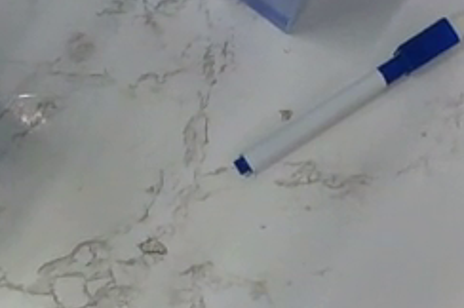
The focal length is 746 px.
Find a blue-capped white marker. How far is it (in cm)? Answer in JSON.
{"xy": [345, 95], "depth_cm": 31.3}
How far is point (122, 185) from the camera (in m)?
0.333
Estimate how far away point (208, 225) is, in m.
0.329
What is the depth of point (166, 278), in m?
0.332
